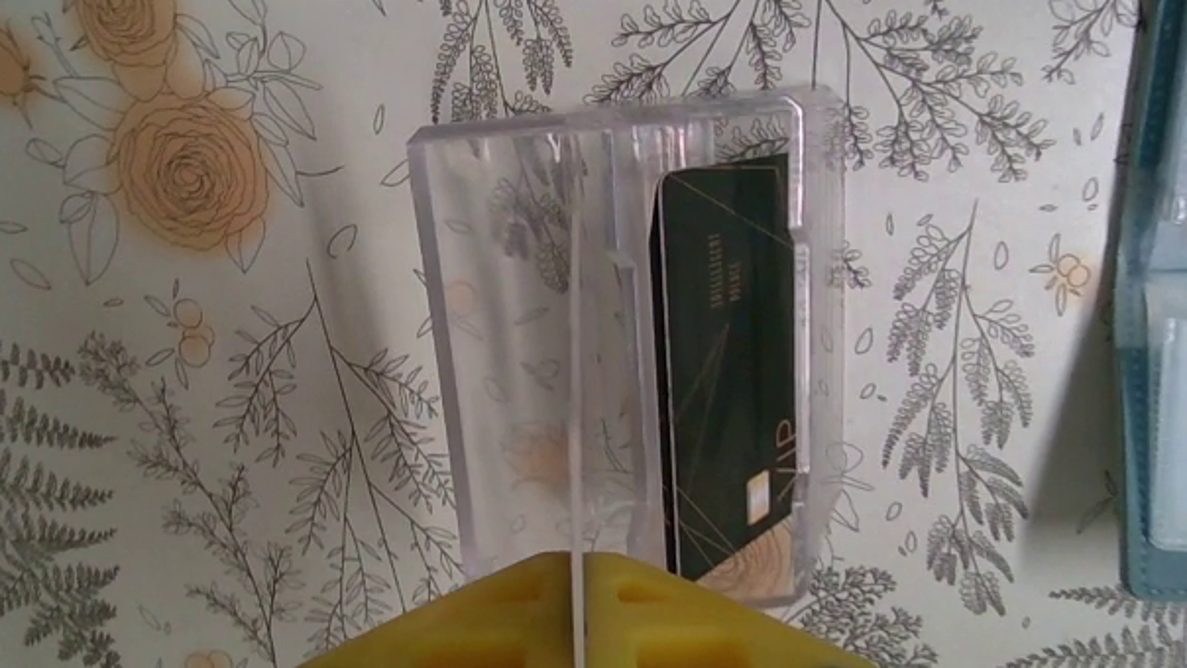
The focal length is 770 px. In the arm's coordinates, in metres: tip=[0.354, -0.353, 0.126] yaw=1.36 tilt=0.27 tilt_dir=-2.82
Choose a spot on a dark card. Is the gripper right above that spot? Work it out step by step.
Dark card: at (722, 244)
Where the gripper would land: (619, 415)
Gap right in the picture ≈ 0.019 m
Gap up in the picture ≈ 0.034 m
Picture right, in the arm's axes = (cos(yaw), sin(yaw)) = (cos(1.36), sin(1.36)) = (0.209, 0.978)
Picture up, in the arm's axes = (-sin(yaw), cos(yaw)) = (-0.978, 0.209)
Move = gap right · picture right + gap up · picture up = 0.019 · (0.209, 0.978) + 0.034 · (-0.978, 0.209) = (-0.029, 0.026) m
New position = tip + move = (0.354, -0.353) + (-0.029, 0.026) = (0.325, -0.327) m
Distance to move = √((-0.029)² + 0.026²) = 0.039 m
Lined up (within 0.02 m)? 0.039 ≥ 0.02, so no
